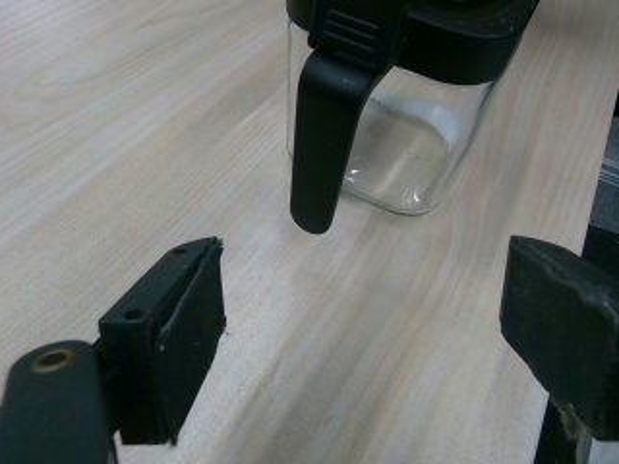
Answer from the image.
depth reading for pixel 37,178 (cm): 18.1
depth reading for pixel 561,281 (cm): 7.4
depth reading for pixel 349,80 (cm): 10.9
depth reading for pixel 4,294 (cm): 15.0
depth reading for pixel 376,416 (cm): 13.0
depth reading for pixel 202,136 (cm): 20.1
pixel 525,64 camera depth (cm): 25.2
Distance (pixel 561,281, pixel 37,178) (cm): 19.5
